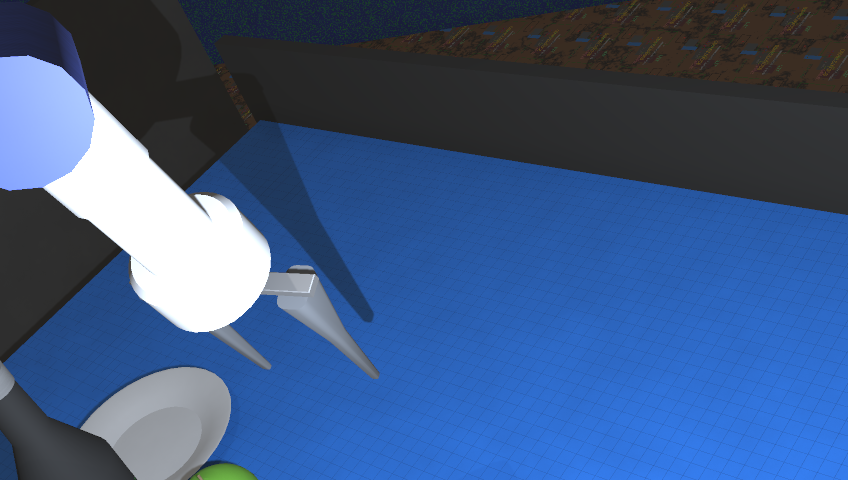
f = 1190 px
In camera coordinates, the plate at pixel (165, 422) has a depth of 1.20 metres.
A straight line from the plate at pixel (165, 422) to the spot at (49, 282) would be 0.39 metres long.
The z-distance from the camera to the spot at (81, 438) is 0.89 metres.
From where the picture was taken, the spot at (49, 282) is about 1.51 metres away.
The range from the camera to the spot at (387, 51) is 1.37 metres.
